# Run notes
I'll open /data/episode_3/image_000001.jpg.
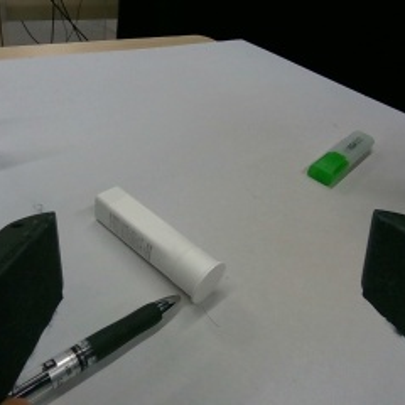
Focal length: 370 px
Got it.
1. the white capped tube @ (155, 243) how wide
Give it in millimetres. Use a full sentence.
The span of the white capped tube @ (155, 243) from edge to edge is 24 millimeters.
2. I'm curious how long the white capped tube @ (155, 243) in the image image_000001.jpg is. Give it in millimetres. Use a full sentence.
The longest measurement of the white capped tube @ (155, 243) in the image image_000001.jpg is around 90 millimeters.
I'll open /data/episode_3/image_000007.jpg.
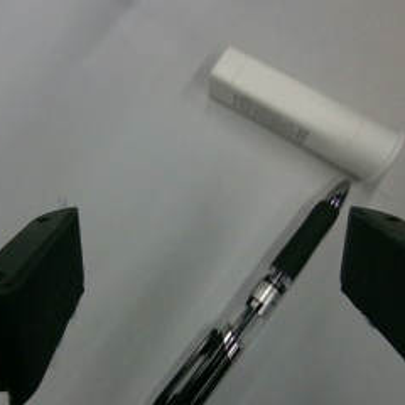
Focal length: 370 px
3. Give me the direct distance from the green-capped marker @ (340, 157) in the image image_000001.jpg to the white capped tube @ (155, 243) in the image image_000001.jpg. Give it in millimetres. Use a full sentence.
The Euclidean distance from the green-capped marker @ (340, 157) in the image image_000001.jpg to the white capped tube @ (155, 243) in the image image_000001.jpg measures 221 millimeters.
